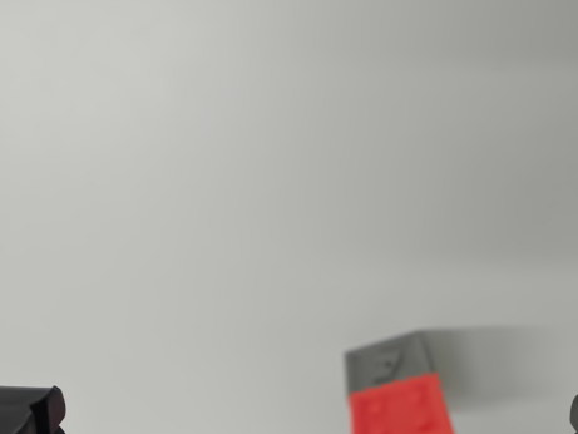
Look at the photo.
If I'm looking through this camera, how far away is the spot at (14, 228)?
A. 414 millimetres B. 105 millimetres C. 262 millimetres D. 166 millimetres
A. 414 millimetres
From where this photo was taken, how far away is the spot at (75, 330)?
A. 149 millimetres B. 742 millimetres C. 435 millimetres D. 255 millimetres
C. 435 millimetres
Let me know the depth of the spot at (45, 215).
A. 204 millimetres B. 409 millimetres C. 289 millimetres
B. 409 millimetres
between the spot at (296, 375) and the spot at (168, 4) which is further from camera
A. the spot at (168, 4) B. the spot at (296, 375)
B. the spot at (296, 375)
